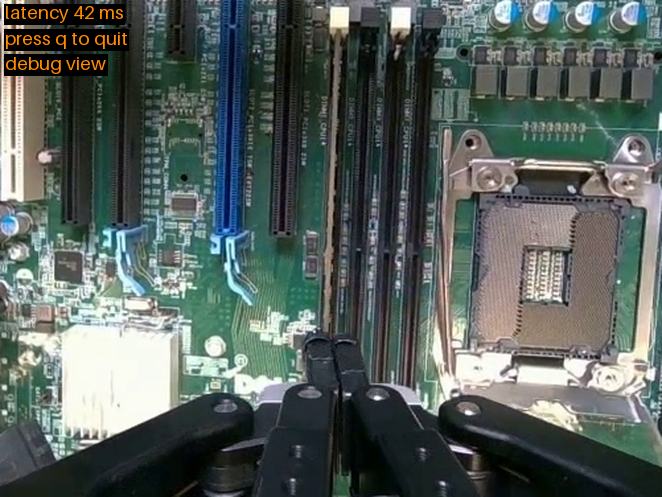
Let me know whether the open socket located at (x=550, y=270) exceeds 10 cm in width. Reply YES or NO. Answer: NO
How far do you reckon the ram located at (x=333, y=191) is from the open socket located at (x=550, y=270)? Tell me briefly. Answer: My estimate is 8.4 cm.
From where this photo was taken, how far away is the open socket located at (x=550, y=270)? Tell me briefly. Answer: That's 18.8 cm.
